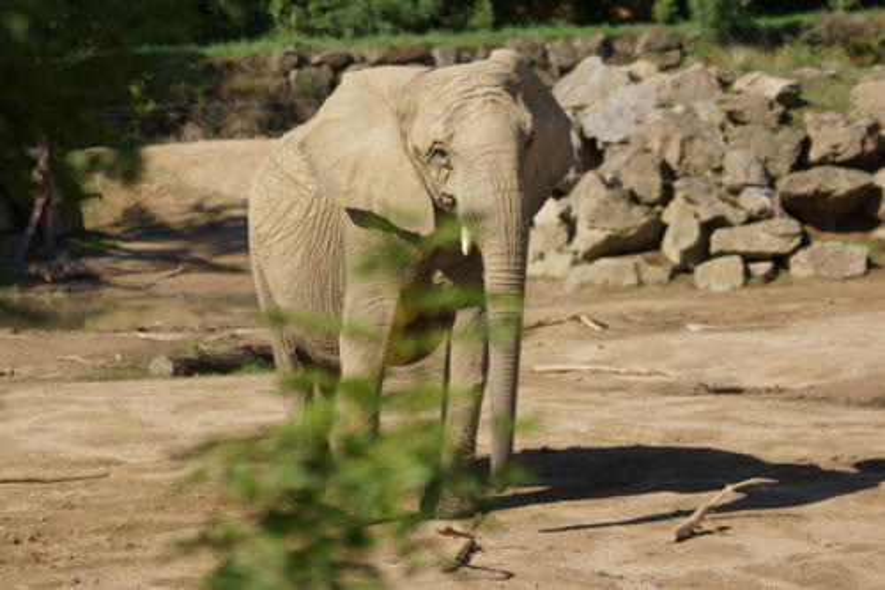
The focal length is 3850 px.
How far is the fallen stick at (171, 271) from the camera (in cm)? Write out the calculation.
Opposite edges: (161, 277), (185, 265)
Real size: about 28.2 cm
Size in the image = sqrt((185 - 161)^2 + (277 - 265)^2) = 27 px
Distance from the camera = focal length * real size / size in the image = 3850 * 28.2 / 27 = 4021.1 cm
